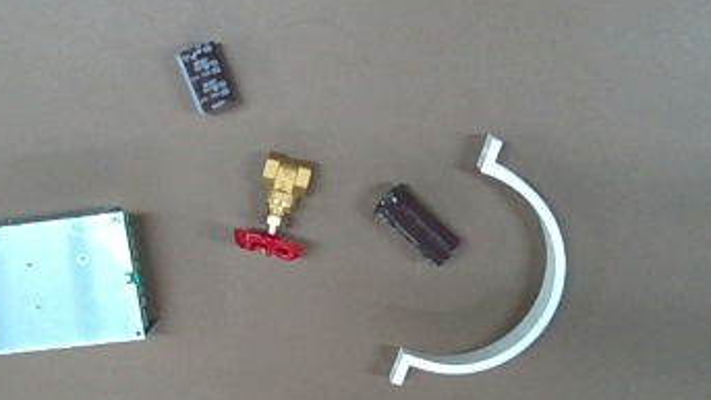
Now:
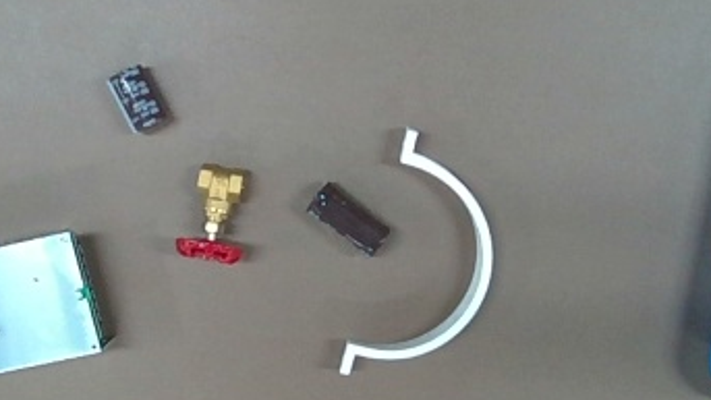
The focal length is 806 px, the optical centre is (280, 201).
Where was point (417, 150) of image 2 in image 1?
[499, 160]
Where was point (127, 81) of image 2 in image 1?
[198, 58]
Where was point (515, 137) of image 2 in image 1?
[601, 155]
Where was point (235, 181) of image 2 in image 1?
[303, 174]
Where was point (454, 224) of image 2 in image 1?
[527, 241]
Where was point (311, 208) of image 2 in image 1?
[380, 209]
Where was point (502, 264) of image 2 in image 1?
[573, 287]
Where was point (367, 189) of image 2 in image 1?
[440, 195]
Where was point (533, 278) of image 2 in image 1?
[603, 303]
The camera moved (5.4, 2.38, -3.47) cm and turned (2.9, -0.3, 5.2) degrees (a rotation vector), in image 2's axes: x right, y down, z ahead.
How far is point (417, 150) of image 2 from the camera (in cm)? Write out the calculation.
Same point in image 1: (499, 160)
Lens distortion: small
With the camera's turn undone = (499, 160) rotated by (-2.9, 0.3, -5.2) degrees = (500, 181)
Shift in x = 500 - 417 = 83 px
Pixels from centre = 500 - 280 = 220 px
Depth = (focal length × move right - pixels from centre × move ahead) / shift = (806 × 5.4 - 220 × (-3.47)) / 83 = (4352.4 - (-763.4)) / 83 = 5115.8 / 83 = 61.6 cm
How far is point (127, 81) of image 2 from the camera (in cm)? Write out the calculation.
Same point in image 1: (198, 58)
Lens distortion: small
With the camera's turn undone = (198, 58) rotated by (-2.9, 0.3, -5.2) degrees = (192, 107)
Shift in x = 192 - 127 = 65 px
Pixels from centre = 192 - 280 = -88 px
Depth = (focal length × move right - pixels from centre × move ahead) / shift = (806 × 5.4 - (-88) × (-3.47)) / 65 = (4352.4 - 305.36) / 65 = 4047.04 / 65 = 62.3 cm
